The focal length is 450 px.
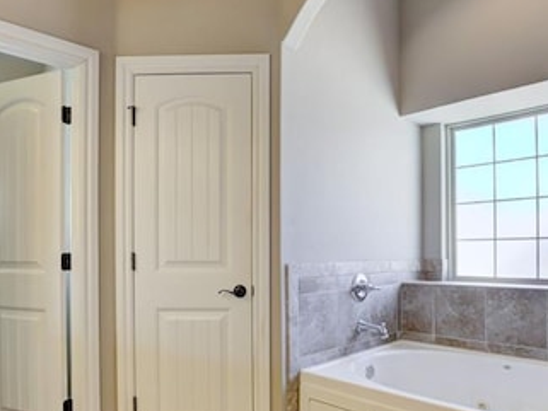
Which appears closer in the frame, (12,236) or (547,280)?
(12,236)

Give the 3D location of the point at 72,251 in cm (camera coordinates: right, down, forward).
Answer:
(-96, 23, 213)

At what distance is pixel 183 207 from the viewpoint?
2.25 meters

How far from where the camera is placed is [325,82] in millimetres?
2624

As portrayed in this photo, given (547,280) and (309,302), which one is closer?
(309,302)

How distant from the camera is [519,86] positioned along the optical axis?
8.61 feet

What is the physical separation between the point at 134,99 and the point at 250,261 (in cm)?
98

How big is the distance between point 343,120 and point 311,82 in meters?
0.34

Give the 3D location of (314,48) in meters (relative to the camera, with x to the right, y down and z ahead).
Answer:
(0.22, -0.84, 2.58)

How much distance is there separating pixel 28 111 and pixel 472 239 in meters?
2.87

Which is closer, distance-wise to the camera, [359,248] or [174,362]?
[174,362]

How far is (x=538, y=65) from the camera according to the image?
256 centimetres

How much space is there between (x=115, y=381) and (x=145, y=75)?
152 cm

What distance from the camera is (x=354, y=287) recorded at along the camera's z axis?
8.68 feet

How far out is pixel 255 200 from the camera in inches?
88.4

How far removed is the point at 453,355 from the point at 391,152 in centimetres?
137

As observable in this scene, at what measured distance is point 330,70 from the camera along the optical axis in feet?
8.75

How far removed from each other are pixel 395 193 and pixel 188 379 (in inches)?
71.3

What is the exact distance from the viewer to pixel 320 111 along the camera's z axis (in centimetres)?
257

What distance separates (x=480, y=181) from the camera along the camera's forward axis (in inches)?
126

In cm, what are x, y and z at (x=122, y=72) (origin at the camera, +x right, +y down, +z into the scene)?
(-74, -64, 228)
